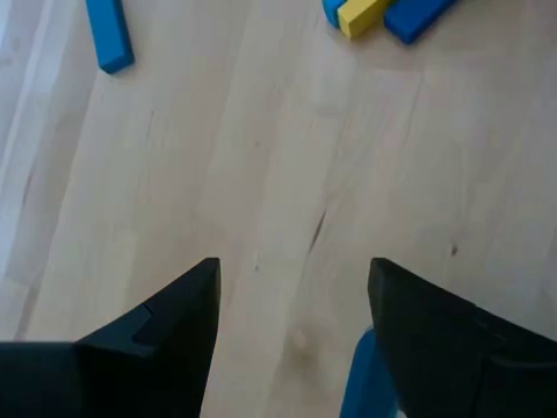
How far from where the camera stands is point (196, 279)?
0.287ft

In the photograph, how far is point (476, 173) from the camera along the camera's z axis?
0.25m

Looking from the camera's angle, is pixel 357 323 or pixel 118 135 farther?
pixel 118 135

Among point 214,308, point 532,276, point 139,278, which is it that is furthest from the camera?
point 139,278

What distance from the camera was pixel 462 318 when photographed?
0.235ft

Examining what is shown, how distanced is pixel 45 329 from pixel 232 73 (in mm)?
285

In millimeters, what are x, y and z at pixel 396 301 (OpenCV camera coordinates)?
(27, 21, 88)

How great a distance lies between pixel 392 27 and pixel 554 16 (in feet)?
0.32

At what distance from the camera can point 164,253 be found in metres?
0.30

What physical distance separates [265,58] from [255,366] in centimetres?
23.6

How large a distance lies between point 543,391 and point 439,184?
0.724ft

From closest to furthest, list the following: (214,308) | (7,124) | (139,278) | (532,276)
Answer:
(214,308) < (532,276) < (139,278) < (7,124)

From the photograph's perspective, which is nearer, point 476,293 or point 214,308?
point 214,308

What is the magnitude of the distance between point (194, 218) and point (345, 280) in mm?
126

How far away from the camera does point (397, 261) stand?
0.26 m

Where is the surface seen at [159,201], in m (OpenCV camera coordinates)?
(-0.101, -0.006, 0.310)

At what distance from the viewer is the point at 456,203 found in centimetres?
25.2

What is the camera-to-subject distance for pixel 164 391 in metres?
0.06

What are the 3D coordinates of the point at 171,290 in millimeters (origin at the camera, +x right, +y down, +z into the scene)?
(-23, 18, 79)

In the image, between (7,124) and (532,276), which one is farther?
(7,124)

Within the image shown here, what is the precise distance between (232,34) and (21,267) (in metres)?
0.29

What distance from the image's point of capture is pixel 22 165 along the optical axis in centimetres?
35.5

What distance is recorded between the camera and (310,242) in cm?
27.4
